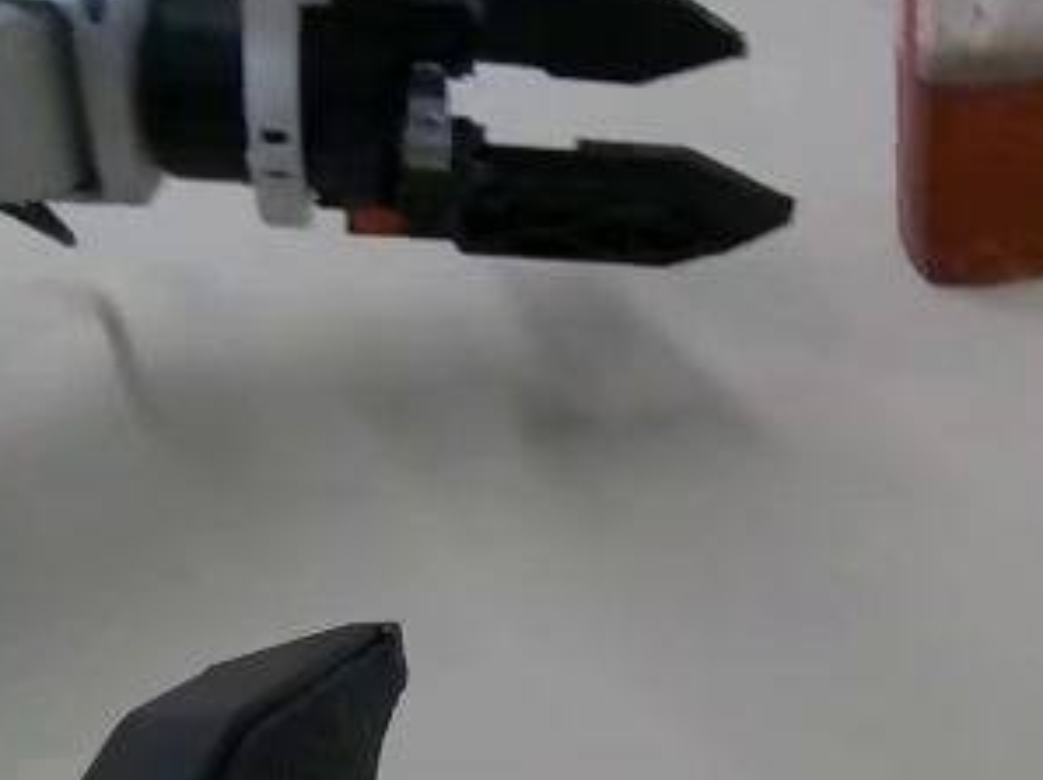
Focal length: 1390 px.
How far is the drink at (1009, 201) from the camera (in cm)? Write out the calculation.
Real size ≈ 5.3 cm
Edge pixels: (1009, 82), (1009, 278)
Apparent size = 278 - 82 = 196 px
Distance from the camera = focal length × real size / apparent size = 1390 × 5.3 / 196 = 37.6 cm
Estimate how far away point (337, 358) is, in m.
0.379
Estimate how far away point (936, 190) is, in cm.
38.0
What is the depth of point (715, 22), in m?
0.356
